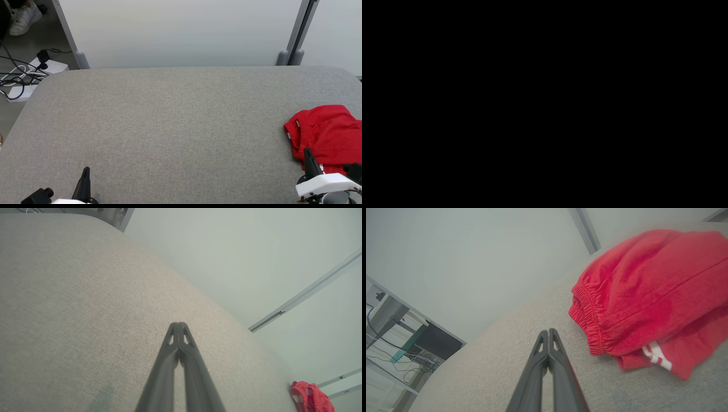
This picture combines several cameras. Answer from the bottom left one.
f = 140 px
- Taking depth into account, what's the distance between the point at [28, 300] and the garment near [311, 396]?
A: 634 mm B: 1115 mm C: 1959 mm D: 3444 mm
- A
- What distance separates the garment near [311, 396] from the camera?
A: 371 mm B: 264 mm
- A
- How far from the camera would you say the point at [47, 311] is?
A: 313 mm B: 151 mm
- B
